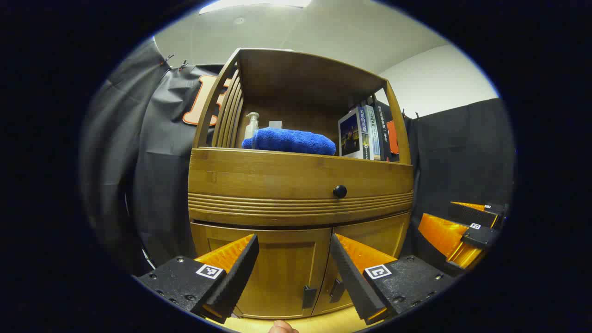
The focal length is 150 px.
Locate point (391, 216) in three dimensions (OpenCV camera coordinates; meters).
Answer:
(0.235, 0.135, 0.294)

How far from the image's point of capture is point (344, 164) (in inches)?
10.80

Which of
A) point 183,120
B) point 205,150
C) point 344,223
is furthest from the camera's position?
point 183,120

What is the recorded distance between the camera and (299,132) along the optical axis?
0.296 m

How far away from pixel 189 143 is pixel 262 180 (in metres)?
0.457

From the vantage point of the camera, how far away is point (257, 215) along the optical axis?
8.84 inches

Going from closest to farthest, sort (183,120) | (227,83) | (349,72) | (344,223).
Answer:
1. (344,223)
2. (349,72)
3. (183,120)
4. (227,83)

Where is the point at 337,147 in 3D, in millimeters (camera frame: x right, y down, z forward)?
(181, -104, 631)

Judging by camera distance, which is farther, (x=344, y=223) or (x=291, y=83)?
(x=291, y=83)

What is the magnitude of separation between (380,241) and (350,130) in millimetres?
435

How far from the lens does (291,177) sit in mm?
247

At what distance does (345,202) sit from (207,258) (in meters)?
0.246

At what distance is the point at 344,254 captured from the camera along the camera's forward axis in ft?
0.332

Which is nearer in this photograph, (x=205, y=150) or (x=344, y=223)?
(x=205, y=150)

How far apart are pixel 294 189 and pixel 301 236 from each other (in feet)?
0.329

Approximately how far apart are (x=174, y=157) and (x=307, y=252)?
0.573 meters

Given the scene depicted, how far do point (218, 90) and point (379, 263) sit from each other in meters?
0.424

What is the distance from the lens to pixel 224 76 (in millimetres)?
271

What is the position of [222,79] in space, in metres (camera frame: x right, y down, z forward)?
(-0.183, -0.250, 0.271)

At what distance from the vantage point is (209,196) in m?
0.210

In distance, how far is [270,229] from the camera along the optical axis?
0.232 m

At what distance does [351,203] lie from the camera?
0.266 metres

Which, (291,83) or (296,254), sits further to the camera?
(291,83)
